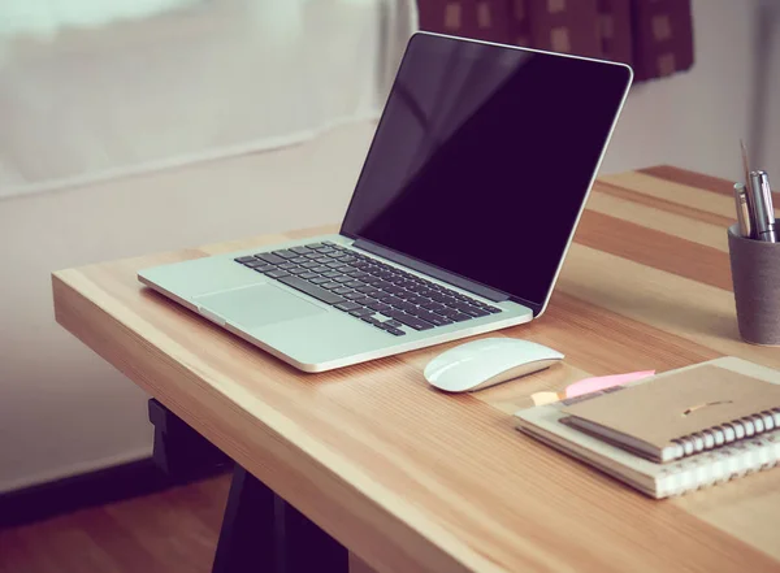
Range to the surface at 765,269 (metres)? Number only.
1.33
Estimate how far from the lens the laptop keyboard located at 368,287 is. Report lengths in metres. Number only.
1.45
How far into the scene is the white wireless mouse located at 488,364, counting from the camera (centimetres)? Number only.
128
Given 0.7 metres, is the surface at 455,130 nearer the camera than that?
No.
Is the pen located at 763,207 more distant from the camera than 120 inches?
No.
